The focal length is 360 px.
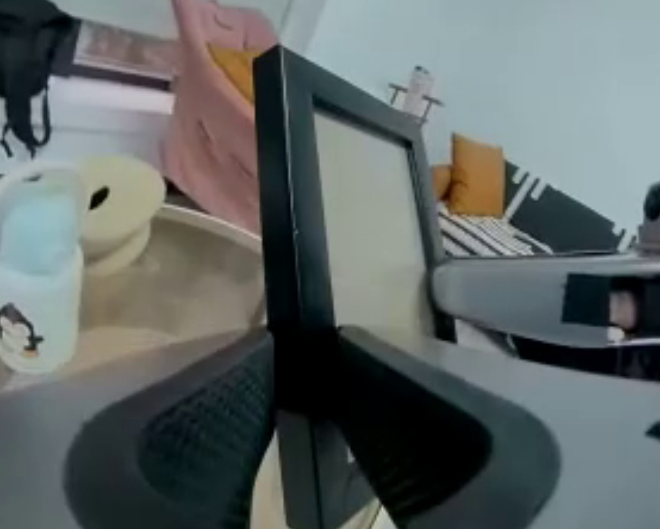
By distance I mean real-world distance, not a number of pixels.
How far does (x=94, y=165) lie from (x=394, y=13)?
5.754ft

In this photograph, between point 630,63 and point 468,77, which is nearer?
point 630,63

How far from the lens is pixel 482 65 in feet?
6.075

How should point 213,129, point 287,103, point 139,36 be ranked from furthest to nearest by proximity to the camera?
point 139,36, point 213,129, point 287,103

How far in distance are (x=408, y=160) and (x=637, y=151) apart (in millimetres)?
2161

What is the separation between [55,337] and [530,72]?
7.570 ft

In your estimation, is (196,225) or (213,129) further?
(213,129)

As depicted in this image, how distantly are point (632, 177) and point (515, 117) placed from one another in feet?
2.386

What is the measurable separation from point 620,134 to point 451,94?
1.013 meters

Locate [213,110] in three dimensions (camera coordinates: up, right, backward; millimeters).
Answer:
(386, -305, -835)

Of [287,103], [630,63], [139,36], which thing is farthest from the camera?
[630,63]

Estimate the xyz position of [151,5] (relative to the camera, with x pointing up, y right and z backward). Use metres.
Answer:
(0.912, -0.667, -0.988)

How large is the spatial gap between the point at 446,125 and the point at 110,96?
188.1 centimetres

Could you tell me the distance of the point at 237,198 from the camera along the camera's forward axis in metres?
0.982

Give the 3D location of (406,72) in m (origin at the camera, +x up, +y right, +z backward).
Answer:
(1.142, 0.486, -1.945)

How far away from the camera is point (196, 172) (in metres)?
0.971

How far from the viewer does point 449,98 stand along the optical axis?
2029mm

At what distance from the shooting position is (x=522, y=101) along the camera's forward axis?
1796 millimetres

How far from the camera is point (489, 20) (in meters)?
1.736

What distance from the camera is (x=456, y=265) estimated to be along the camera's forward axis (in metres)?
0.158

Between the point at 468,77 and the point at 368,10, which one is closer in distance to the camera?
the point at 368,10

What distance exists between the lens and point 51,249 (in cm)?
23.3

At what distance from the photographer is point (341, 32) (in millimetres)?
1428
